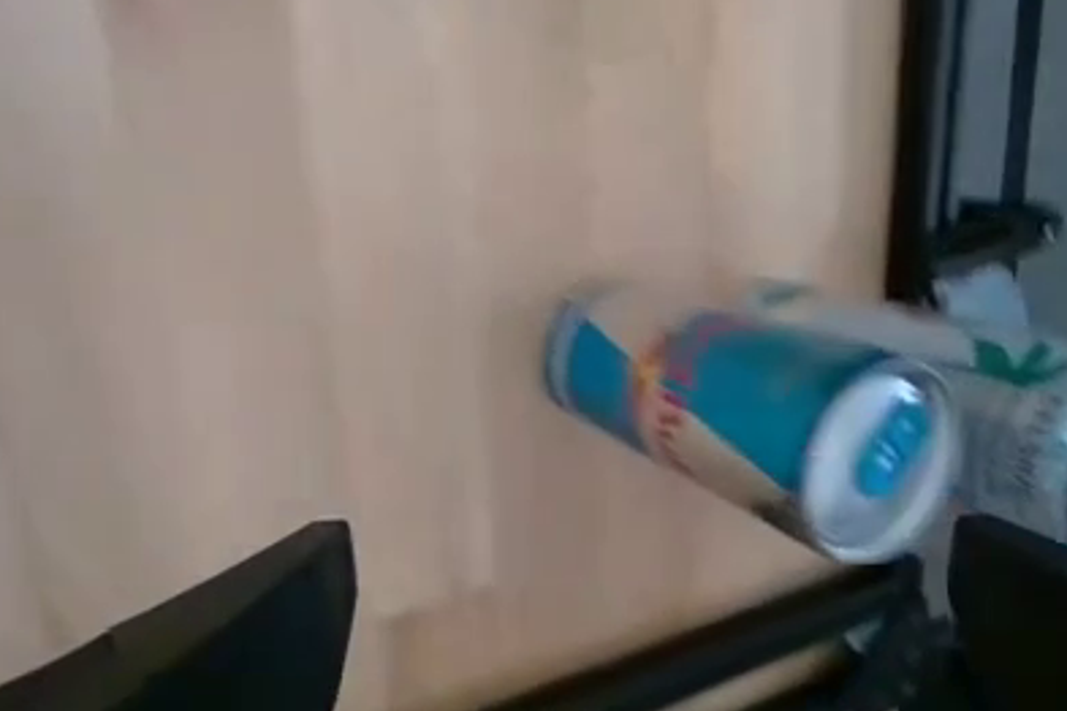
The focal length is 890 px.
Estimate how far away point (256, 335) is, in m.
0.270
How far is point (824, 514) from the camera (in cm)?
21.1
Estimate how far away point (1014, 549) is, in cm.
9.9
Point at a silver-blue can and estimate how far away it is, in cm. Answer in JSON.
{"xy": [799, 419], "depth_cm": 21.3}
